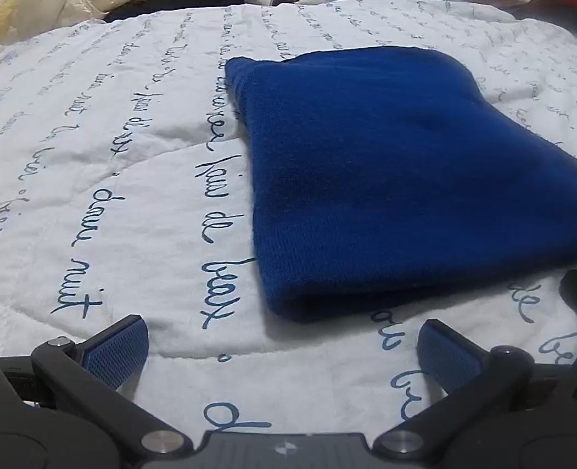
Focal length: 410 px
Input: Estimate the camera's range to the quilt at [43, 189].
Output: 8.5 inches.
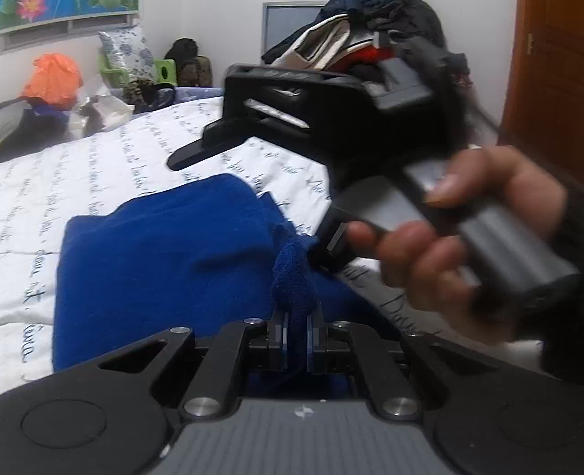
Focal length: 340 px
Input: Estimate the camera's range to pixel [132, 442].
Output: 1.9 inches.
